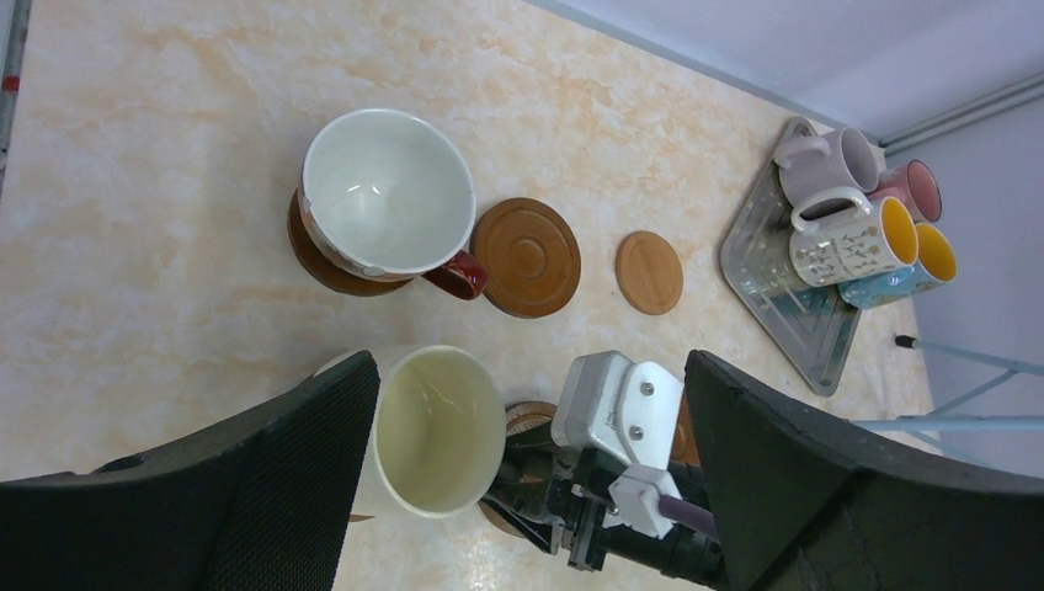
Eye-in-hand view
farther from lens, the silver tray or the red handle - the silver tray
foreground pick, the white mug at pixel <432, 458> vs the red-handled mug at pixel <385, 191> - the white mug
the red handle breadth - 3.3 centimeters
